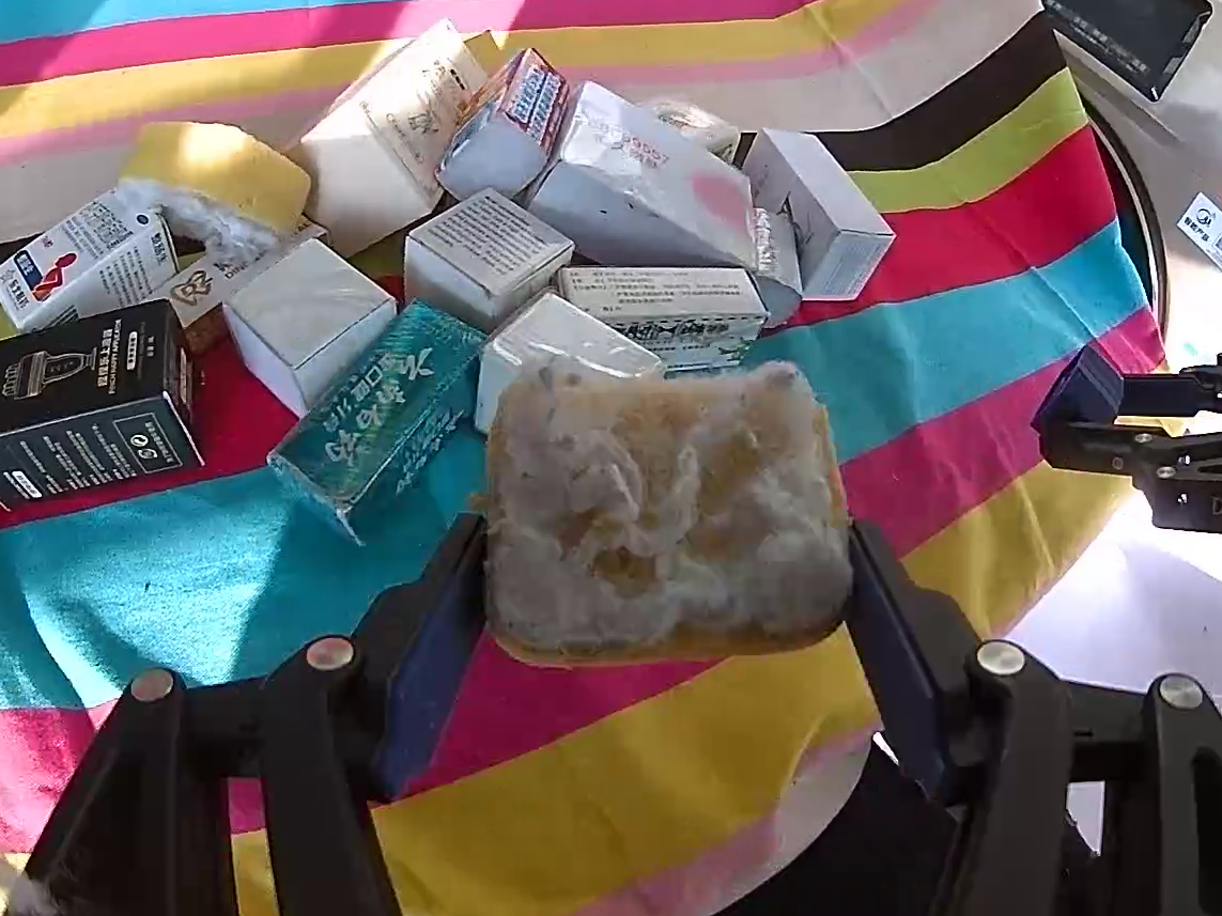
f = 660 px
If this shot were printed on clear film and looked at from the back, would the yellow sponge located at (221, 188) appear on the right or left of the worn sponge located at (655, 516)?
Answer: Right
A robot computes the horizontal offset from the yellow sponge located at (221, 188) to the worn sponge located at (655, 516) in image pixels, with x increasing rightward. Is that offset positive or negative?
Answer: Positive
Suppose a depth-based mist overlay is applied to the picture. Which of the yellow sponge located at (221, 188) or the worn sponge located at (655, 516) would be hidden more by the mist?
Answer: The yellow sponge
